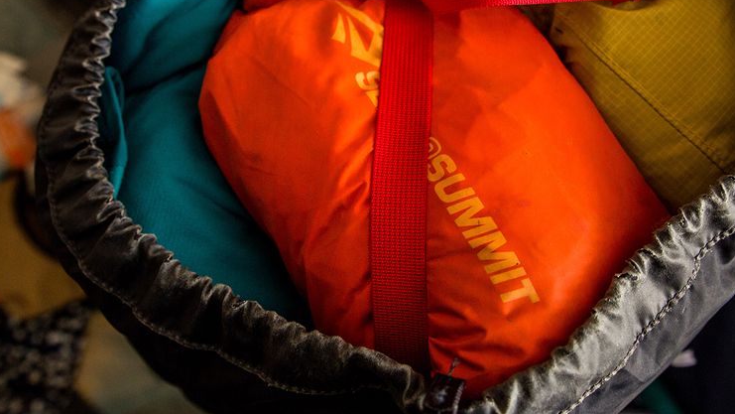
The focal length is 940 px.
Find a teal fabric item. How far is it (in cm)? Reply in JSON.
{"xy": [174, 127], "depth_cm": 45.1}
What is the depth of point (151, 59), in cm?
46.9
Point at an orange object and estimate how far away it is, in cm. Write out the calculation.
Location: (483, 165)
Endpoints: (226, 29), (604, 290)
Span in the image = sqrt((604 - 226)^2 + (290 - 29)^2) = 459 px
Real span: about 19.9 cm
Depth = focal length * real span / span in the image = 940 * 19.9 / 459 = 40.8 cm
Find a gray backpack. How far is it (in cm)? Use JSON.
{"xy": [359, 378], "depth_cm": 37.0}
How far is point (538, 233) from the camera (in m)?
0.38
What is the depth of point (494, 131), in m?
0.40
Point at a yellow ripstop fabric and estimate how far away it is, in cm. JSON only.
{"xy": [669, 49], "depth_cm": 41.9}
